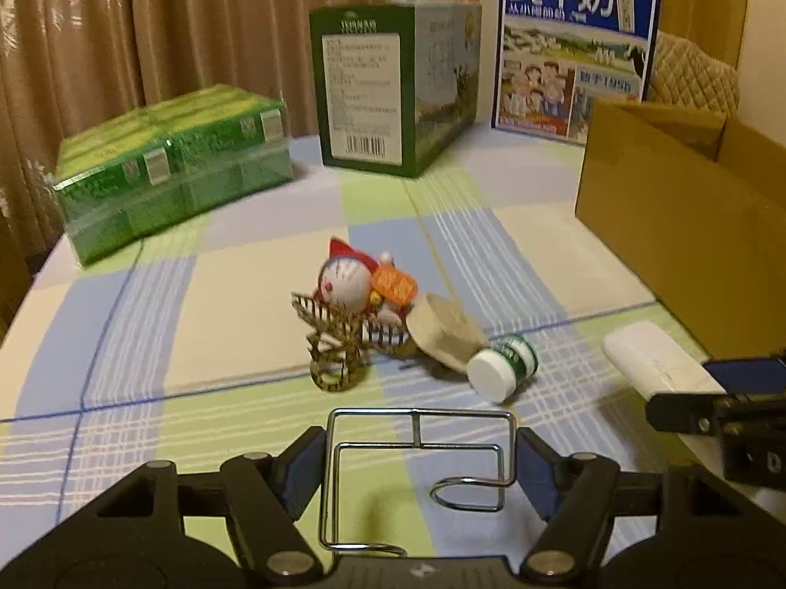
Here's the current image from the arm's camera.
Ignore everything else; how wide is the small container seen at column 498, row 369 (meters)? 0.028 meters
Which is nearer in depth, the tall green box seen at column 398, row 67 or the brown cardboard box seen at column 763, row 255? The brown cardboard box
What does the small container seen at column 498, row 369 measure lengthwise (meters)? 0.043 meters
